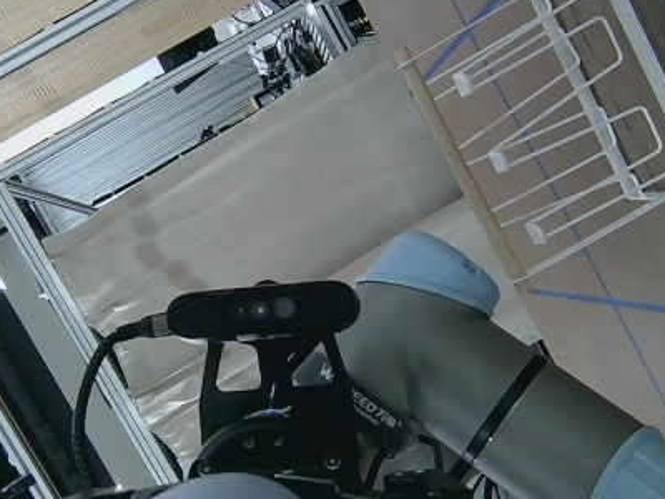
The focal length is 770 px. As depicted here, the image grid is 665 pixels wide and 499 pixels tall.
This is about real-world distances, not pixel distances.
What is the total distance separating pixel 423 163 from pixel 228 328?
1.546 m

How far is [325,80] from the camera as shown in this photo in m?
1.823

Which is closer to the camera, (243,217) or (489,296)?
(489,296)

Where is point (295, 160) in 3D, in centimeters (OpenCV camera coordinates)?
(-8.9, -21.0, 183.4)

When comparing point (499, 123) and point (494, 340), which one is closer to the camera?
point (494, 340)

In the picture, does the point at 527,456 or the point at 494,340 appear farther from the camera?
the point at 494,340

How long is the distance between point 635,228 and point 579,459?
0.479 metres

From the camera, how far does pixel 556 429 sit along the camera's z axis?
0.433 meters

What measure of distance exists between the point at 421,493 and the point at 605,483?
0.166 metres

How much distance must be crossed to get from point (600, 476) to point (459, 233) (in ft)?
4.445

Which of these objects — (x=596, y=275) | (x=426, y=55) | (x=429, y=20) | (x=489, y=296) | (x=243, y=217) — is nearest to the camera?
(x=489, y=296)

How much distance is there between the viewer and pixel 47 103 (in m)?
1.787

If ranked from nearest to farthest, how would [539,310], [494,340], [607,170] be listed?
1. [494,340]
2. [607,170]
3. [539,310]

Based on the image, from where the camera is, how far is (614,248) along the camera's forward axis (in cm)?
91.7

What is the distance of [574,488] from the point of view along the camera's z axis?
0.425 meters

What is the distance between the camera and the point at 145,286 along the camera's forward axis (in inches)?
72.91

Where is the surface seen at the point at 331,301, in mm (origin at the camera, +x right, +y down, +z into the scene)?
(0, 24, 349)

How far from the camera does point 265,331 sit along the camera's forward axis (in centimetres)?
34.2

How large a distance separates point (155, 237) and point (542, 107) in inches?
45.85

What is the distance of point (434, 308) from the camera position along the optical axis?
0.474m

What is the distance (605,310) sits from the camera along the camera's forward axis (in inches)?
41.11

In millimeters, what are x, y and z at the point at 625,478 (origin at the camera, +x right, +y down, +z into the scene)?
(161, 126, 421)

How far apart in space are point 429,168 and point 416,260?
137.0 cm
